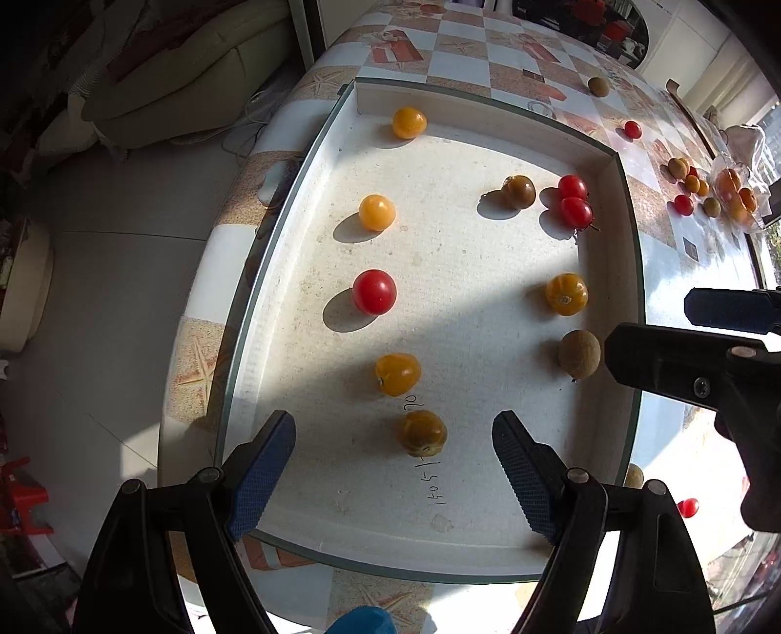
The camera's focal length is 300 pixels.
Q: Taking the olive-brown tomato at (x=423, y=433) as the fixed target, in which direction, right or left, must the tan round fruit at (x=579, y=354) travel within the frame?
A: left
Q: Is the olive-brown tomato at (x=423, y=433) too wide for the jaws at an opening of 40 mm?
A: No.
